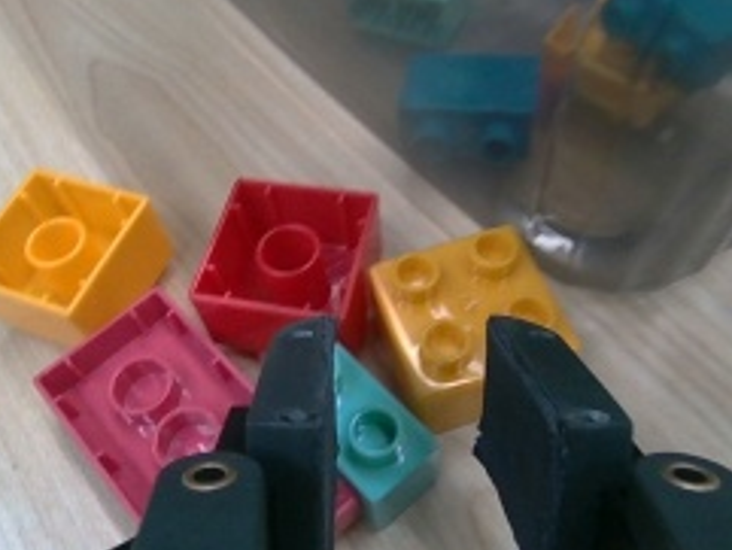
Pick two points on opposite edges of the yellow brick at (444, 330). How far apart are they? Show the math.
Real size ~ 3.3 cm
Endpoints: (393, 362), (538, 273)
Size in the image = sqrt((538 - 393)**2 + (362 - 273)**2) = 170 px
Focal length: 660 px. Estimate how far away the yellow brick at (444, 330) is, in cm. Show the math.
Distance from the camera = focal length * real size / size in the image = 660 * 3.3 / 170 = 12.8 cm
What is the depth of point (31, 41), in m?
0.214
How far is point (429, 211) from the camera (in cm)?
16.1
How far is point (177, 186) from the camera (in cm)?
17.4
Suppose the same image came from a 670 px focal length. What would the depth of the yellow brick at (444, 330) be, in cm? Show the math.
Distance from the camera = focal length * real size / size in the image = 670 * 3.3 / 170 = 13.0 cm
